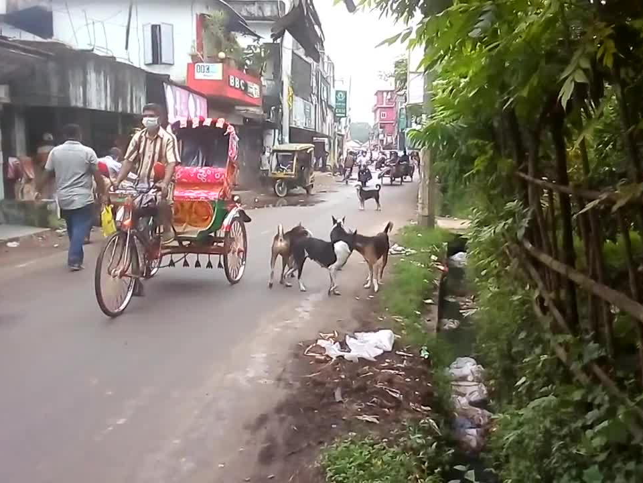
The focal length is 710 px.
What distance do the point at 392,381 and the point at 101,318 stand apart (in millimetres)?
3005

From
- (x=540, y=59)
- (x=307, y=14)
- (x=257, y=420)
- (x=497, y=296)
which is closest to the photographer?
(x=540, y=59)

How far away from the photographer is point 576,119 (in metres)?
3.54

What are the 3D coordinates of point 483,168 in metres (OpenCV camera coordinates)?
(1.22, -0.55, 5.29)

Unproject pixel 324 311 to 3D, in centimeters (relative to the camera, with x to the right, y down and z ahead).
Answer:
(3, 73, 743)

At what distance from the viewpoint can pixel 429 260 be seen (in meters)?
10.3

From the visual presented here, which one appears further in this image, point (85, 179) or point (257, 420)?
point (85, 179)

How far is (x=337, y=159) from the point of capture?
177 feet

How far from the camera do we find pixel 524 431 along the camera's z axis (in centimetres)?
365

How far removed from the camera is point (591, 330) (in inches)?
142

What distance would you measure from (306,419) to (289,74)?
1269 inches

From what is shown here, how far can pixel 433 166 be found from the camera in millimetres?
6656

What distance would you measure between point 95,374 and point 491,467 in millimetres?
2878

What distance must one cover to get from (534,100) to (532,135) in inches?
30.1

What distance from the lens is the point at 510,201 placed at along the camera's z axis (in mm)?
5197

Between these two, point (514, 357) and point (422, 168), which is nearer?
point (514, 357)

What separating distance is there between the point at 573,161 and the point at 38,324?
15.8 ft

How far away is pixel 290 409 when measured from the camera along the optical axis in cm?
469

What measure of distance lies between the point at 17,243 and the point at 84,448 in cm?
842

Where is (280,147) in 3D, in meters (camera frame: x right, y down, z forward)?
(-1.44, -3.28, 24.91)

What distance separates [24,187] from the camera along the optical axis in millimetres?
14118

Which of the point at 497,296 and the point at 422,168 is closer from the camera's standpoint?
the point at 497,296

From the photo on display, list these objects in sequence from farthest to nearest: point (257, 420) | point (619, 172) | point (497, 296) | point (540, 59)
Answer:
point (497, 296) → point (257, 420) → point (619, 172) → point (540, 59)
